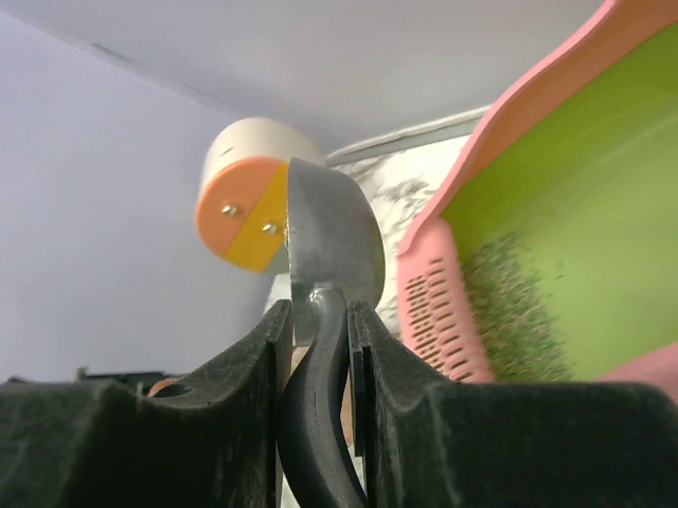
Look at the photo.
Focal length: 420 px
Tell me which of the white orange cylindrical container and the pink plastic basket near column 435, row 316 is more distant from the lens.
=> That's the white orange cylindrical container.
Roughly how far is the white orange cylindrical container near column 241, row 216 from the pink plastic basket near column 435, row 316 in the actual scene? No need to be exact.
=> About 41 cm apart.
